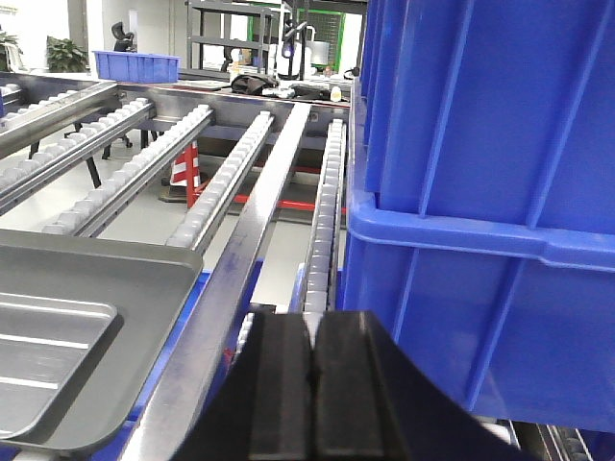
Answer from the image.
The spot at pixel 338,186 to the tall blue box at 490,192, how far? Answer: roughly 0.495 m
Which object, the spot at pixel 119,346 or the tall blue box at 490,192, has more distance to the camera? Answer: I'd go with the spot at pixel 119,346.
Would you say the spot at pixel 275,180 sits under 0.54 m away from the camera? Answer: No.
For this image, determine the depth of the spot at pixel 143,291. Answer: About 0.444 m from the camera.
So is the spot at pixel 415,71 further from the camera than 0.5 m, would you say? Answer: No.
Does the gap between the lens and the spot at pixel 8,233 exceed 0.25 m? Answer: Yes.
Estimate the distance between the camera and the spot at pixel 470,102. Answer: That's 0.255 m.
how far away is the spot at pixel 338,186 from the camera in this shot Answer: Its depth is about 0.768 m.
